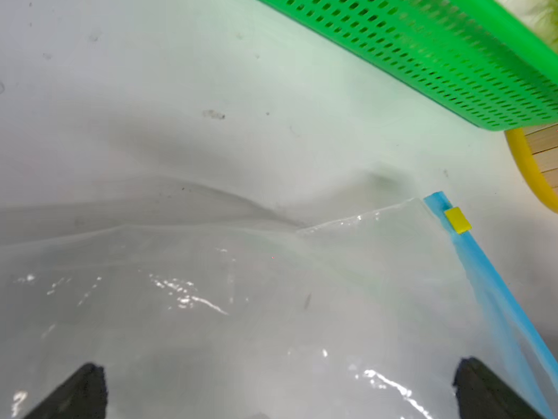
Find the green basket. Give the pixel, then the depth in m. (375, 5), 0.203 metres
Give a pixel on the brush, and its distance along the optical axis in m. Not in frame
